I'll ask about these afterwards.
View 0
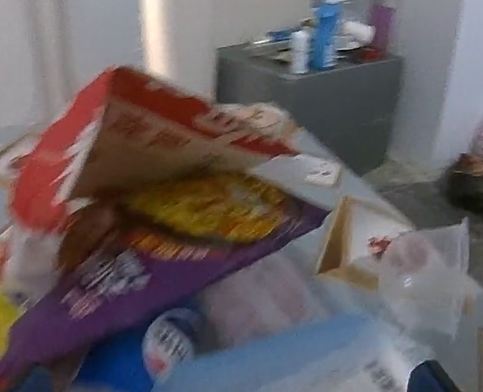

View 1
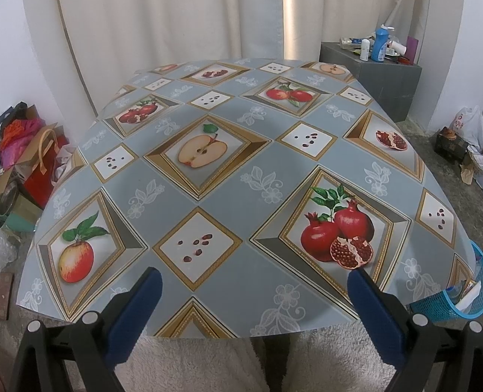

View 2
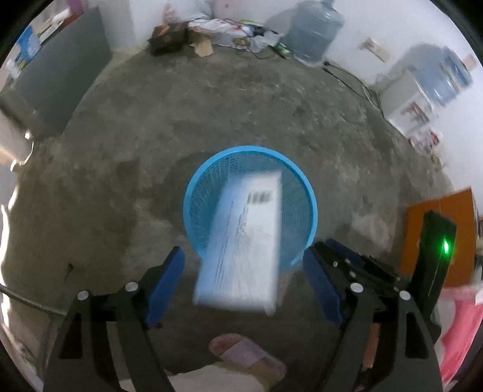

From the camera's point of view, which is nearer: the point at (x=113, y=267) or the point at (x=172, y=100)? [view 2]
point at (x=113, y=267)

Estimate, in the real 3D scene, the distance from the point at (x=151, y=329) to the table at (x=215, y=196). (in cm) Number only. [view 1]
15.8

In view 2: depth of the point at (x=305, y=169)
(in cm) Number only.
59.5

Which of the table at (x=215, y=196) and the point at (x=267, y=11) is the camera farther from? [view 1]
point at (x=267, y=11)

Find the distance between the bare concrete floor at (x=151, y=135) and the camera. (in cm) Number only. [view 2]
54.2

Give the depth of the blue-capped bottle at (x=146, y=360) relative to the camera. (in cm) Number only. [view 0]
18.5

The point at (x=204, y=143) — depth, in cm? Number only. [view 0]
26.4

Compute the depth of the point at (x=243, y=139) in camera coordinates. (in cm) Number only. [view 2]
58.3

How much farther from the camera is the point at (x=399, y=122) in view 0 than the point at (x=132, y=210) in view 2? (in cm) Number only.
104.4

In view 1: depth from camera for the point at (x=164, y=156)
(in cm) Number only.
31.8

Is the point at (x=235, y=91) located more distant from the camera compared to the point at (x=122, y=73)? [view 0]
yes

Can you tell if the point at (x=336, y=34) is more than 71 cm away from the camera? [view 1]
yes

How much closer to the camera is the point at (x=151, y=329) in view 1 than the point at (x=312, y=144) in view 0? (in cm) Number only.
38.1

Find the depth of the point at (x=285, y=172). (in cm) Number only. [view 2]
34.4

